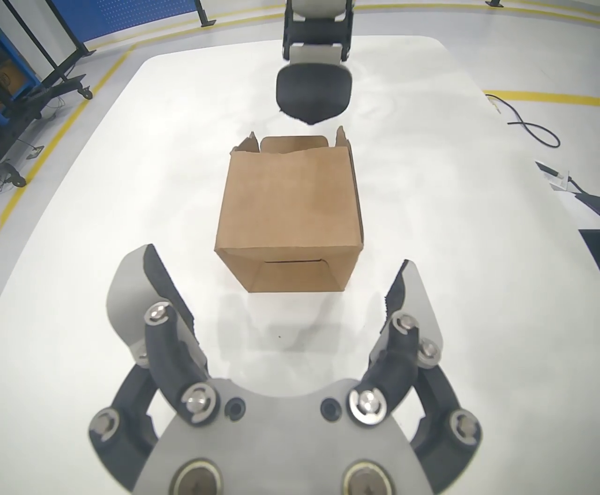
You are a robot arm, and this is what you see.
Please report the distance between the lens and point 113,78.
1894 millimeters
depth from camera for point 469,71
1339 millimeters
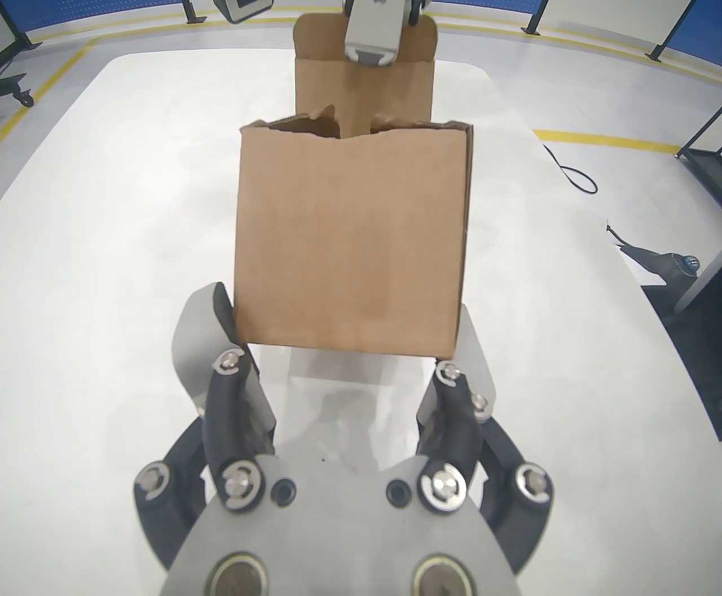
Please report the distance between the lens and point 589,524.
139 millimeters
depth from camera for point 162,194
237 millimeters
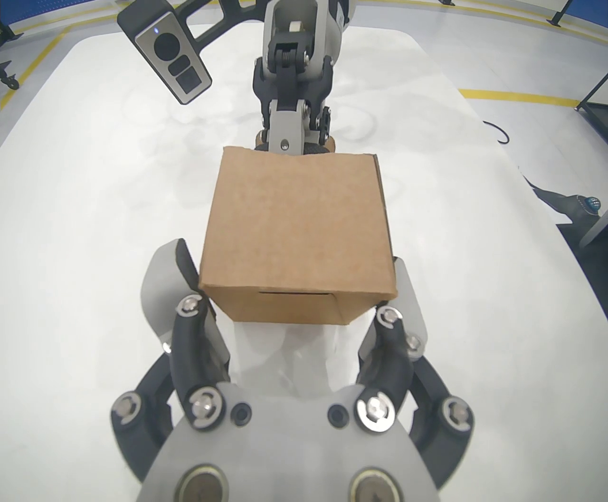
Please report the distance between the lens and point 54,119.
247 millimeters
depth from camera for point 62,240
178 millimeters
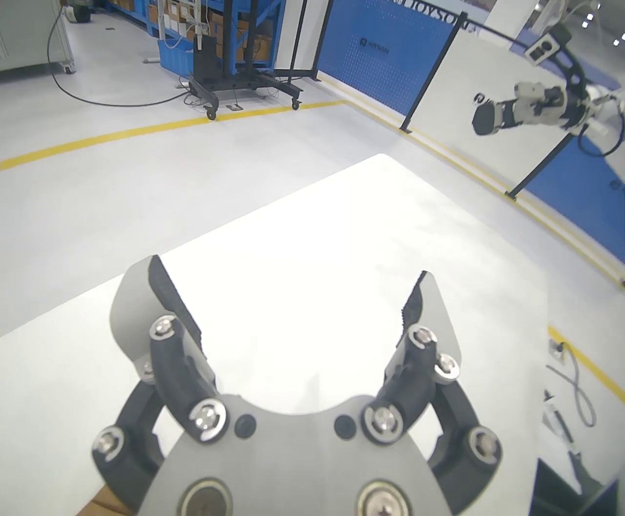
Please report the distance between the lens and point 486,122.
419 millimeters
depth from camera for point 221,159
1562 millimeters
